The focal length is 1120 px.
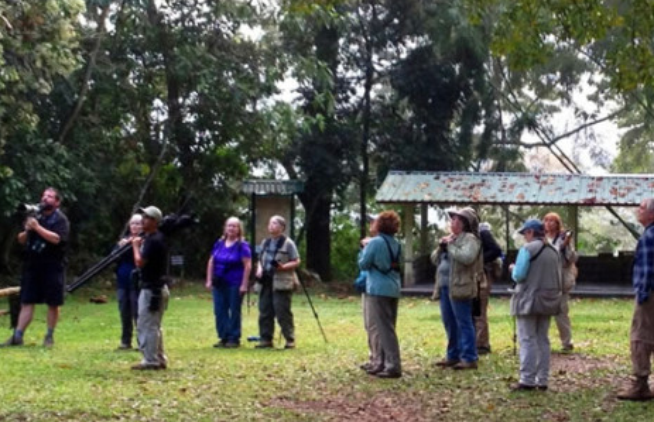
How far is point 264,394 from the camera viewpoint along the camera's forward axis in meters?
9.79

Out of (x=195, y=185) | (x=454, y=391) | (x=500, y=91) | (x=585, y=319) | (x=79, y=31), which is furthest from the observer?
(x=500, y=91)

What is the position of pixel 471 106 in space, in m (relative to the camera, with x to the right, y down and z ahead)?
(4.19, -3.04, 32.43)

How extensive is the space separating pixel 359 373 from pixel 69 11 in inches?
450

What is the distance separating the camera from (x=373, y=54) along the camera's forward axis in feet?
105

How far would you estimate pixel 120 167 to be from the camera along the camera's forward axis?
94.4 feet

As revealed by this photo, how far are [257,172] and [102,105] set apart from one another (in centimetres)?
654

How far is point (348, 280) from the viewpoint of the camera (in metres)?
32.3

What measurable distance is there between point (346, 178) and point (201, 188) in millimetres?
4254

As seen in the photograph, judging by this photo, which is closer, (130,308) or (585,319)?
(130,308)

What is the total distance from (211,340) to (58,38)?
318 inches

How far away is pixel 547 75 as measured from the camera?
36173mm

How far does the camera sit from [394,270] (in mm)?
10890

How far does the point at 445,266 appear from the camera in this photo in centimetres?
1152

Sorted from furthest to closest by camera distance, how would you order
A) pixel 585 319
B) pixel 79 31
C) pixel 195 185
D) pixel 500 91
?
pixel 500 91 > pixel 195 185 > pixel 79 31 > pixel 585 319

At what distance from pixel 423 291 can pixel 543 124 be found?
15.2 meters

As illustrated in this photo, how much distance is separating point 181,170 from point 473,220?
1952 cm

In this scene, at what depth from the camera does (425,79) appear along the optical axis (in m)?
31.1

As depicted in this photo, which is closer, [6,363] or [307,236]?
[6,363]

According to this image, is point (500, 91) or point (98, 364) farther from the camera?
point (500, 91)

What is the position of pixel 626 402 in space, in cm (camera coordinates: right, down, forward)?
(251, 161, 943)

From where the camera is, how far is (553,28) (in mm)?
12501

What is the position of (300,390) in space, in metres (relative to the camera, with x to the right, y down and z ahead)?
(-0.24, 1.62, 10.13)
